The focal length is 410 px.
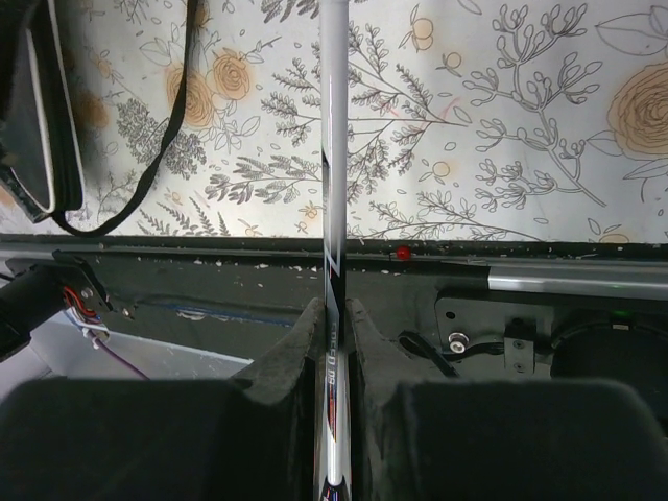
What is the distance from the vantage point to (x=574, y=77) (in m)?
0.173

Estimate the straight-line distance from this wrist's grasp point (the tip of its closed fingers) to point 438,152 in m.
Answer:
0.115

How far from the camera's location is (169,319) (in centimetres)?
45.1

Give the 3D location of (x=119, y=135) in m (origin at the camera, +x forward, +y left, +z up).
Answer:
(0.322, 0.174, 0.095)

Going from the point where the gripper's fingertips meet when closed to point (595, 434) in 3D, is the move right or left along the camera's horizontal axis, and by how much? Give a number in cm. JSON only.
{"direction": "right", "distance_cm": 2.1}

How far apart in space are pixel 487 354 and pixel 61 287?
51.1 cm

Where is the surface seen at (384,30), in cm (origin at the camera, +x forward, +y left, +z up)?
(19.5, -2.2, 10.8)

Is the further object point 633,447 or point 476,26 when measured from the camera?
point 476,26

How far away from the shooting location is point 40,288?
19.54 inches

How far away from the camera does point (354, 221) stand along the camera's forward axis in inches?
10.53

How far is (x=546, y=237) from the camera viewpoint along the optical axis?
217mm

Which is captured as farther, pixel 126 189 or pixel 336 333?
pixel 126 189

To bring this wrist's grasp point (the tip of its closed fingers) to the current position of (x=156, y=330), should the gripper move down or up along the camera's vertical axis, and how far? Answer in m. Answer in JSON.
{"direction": "down", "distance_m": 0.070}

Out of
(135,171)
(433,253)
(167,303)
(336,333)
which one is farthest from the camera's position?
(167,303)

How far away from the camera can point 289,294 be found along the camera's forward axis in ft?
1.108

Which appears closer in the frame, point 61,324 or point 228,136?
point 228,136

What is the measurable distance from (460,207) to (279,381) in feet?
0.595

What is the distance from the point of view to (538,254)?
0.235 metres

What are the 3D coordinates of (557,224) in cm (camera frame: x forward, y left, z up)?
(21.1, -11.4, 1.6)

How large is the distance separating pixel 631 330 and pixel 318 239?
19.2 centimetres

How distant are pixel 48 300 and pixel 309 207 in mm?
417

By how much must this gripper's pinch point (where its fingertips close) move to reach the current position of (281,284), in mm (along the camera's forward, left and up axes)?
(186, 45, -5)

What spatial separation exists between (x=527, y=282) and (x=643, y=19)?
134 millimetres

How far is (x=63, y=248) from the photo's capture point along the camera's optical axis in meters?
0.487

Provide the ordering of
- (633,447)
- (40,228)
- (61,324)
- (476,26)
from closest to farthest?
1. (633,447)
2. (476,26)
3. (40,228)
4. (61,324)

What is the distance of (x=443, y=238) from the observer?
0.247m

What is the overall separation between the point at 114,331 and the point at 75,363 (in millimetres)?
248
